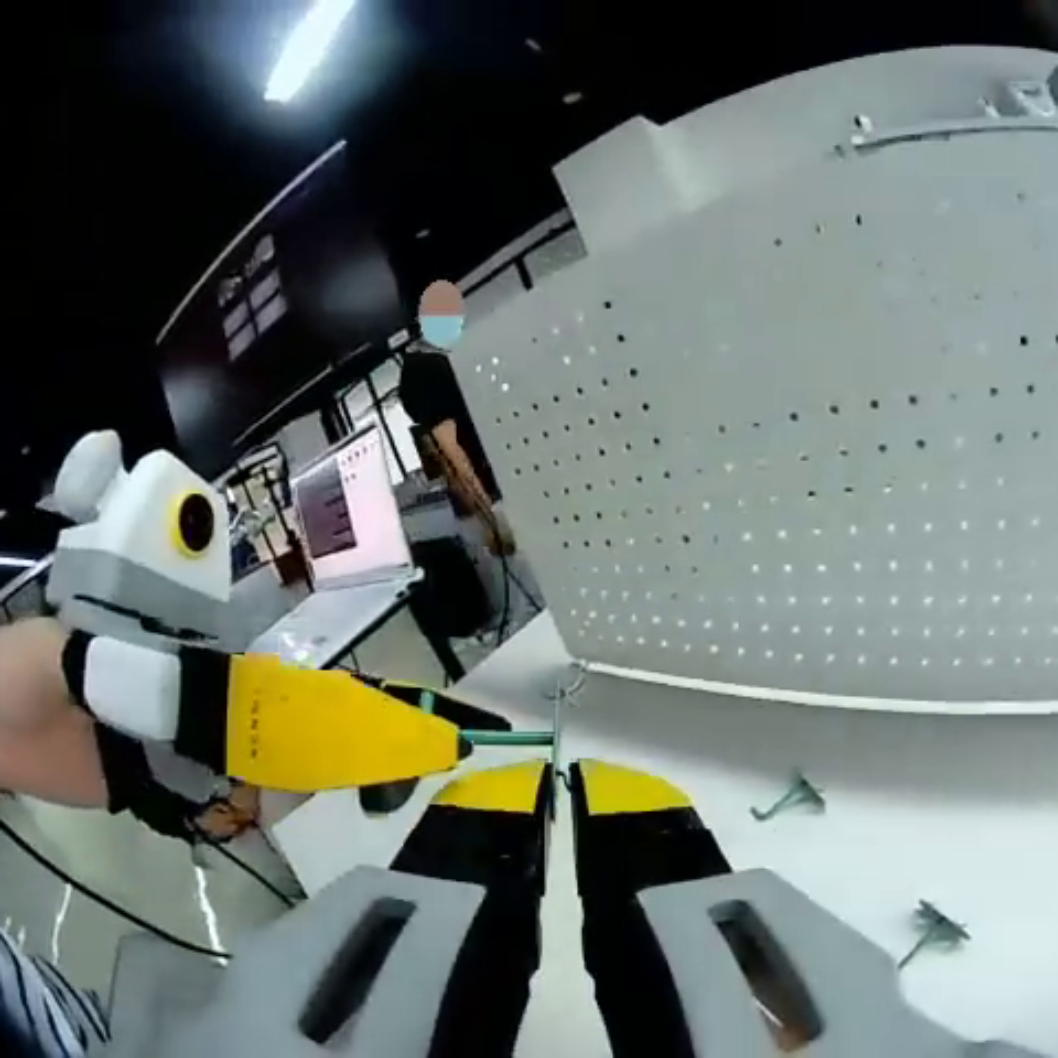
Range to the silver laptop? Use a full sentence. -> The camera's distance to the silver laptop comes out to 74.6 centimeters.
